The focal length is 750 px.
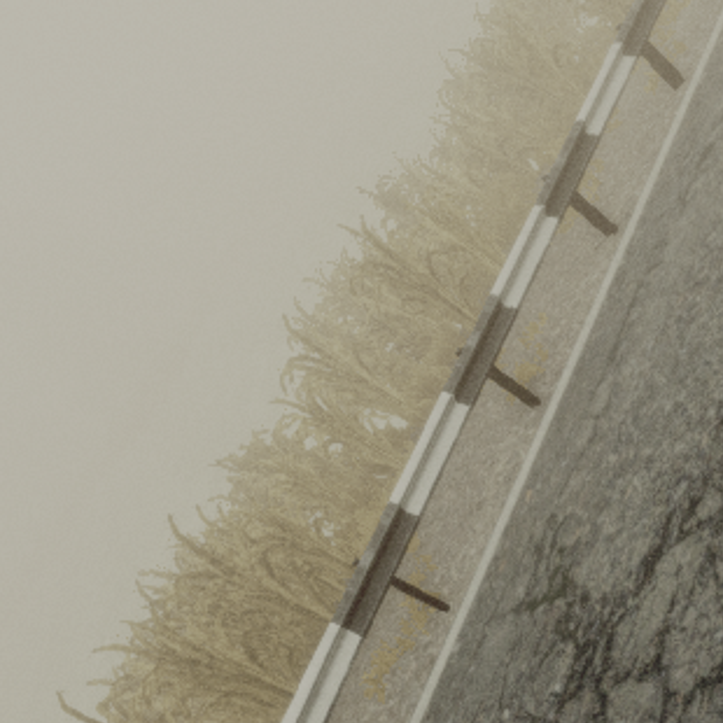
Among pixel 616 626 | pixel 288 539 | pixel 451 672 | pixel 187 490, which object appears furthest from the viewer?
pixel 187 490

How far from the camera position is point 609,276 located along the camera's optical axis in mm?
6598

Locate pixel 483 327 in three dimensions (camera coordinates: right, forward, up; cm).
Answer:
(105, 627, 25)

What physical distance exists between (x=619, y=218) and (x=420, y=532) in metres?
3.72

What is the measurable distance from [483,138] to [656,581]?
370 inches

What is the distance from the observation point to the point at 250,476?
10.8m

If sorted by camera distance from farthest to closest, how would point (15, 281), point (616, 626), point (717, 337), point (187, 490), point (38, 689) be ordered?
point (15, 281), point (38, 689), point (187, 490), point (717, 337), point (616, 626)

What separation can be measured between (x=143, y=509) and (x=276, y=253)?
18624 mm

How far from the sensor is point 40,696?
2947 centimetres

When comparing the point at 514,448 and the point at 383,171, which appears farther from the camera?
the point at 383,171

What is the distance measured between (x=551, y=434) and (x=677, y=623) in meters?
2.46

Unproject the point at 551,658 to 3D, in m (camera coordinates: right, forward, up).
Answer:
(1.15, 4.24, -1.81)

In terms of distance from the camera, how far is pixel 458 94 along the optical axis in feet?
44.6

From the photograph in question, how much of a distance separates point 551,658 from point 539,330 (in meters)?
4.04

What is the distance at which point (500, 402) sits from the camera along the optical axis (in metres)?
7.44

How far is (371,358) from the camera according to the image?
1041 cm

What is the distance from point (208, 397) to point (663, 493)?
3282 cm

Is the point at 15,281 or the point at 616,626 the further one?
the point at 15,281

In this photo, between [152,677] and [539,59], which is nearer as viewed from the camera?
[152,677]

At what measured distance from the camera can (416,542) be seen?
23.5ft
